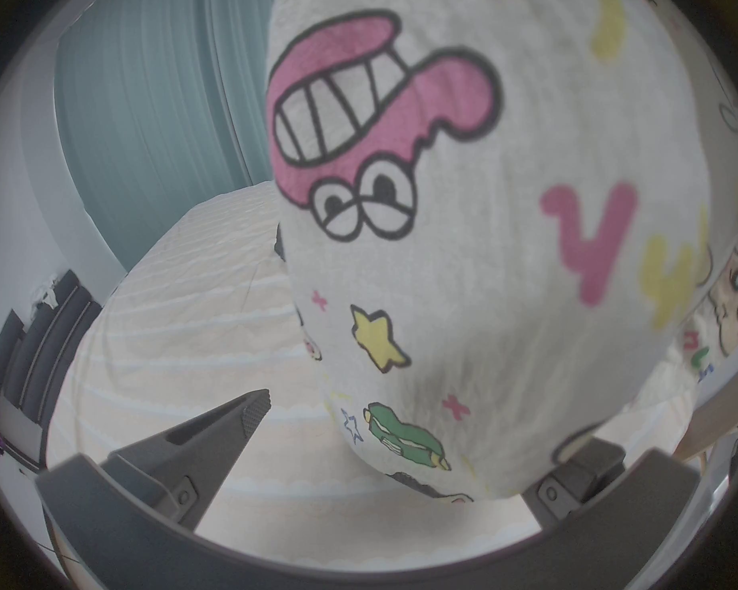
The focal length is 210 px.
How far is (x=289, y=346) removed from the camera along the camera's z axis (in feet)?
0.829

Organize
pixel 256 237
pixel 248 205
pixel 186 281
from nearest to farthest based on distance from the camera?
pixel 186 281 → pixel 256 237 → pixel 248 205

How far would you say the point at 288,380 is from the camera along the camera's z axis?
22.1 centimetres

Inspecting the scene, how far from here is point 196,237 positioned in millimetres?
578

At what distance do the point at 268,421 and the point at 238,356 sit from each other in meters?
0.104

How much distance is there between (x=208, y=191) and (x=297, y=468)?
1.689 m

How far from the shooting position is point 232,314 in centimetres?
30.2

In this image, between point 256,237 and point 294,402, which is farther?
point 256,237

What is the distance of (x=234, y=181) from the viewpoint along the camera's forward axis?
113.3 centimetres

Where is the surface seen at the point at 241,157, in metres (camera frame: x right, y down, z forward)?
(-0.821, -0.882, 1.040)

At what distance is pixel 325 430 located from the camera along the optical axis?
0.594 ft

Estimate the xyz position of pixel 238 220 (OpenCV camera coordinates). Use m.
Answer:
(-0.443, -0.252, 0.609)

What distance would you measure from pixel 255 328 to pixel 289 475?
7.78 inches

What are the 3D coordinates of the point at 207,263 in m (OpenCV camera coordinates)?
(-0.407, -0.079, 0.435)

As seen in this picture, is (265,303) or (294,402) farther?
(265,303)

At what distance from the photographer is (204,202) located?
97.2 cm

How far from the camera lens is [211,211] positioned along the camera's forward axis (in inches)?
31.23

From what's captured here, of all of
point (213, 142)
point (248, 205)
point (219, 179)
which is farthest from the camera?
point (219, 179)

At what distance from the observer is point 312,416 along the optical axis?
0.192 m

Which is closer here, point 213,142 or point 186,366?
point 186,366

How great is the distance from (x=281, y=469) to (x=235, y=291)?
30.5cm

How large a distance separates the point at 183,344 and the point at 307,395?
0.809 ft

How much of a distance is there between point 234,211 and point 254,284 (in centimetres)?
56.7
